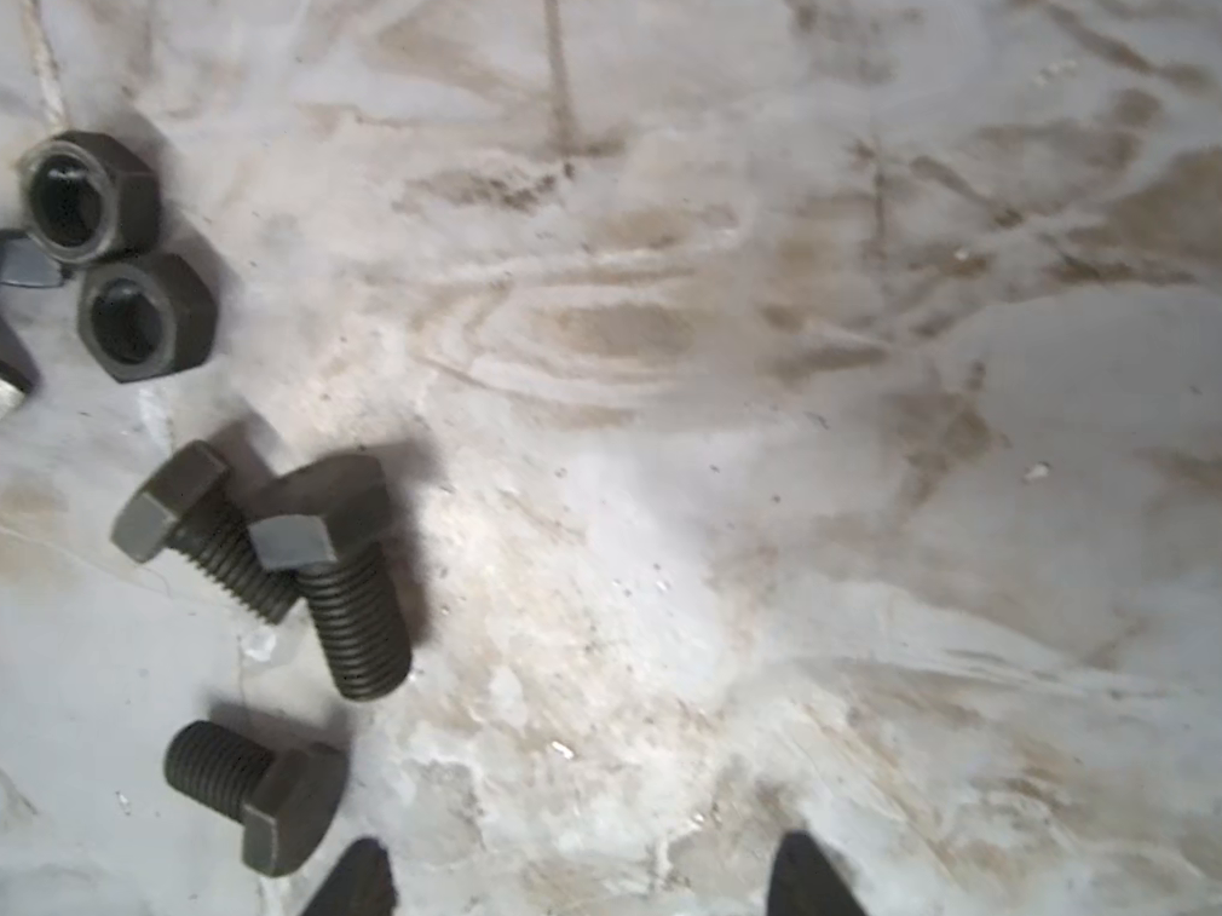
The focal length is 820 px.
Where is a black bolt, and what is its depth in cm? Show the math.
Position in the image: (321, 516)
Endpoints: (304, 469), (380, 697)
Span in pixels = sqrt((380 - 304)^2 + (697 - 469)^2) = 240 px
Actual span: about 4.2 cm
Distance = focal length * actual span / span in pixels = 820 * 4.2 / 240 = 14.3 cm
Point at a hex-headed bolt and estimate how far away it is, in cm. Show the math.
Position in the image: (272, 793)
Endpoints: (166, 782), (332, 818)
Span in pixels = sqrt((332 - 166)^2 + (818 - 782)^2) = 170 px
Actual span: about 3.5 cm
Distance = focal length * actual span / span in pixels = 820 * 3.5 / 170 = 16.9 cm
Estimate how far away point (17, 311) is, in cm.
16.6
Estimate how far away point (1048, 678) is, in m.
0.143
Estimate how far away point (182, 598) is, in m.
0.173
